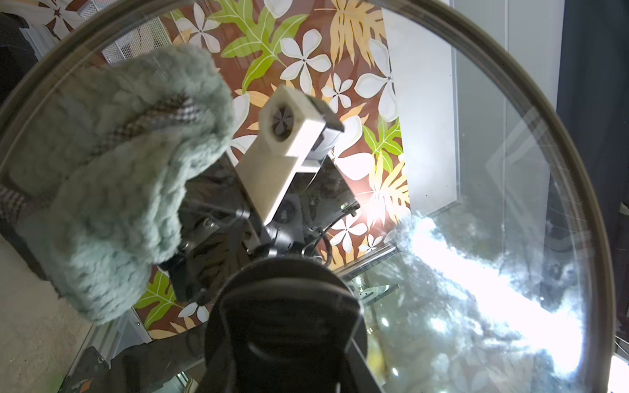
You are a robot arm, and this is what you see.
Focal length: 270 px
When you look at this photo, can you tell me which of the two, point (0, 95) or point (585, 76), is positioned farther away from the camera that took it? -> point (585, 76)
Which of point (26, 173) or point (43, 28) is the shorter distance from the camera? -> point (26, 173)
Camera distance of point (348, 119) (m)? Number only. -> 0.792
How far away does point (585, 51) sit from the point where this was shot (m)? Number only. -> 1.489
What is the depth value of point (330, 38) (m)? Number only. -> 0.712
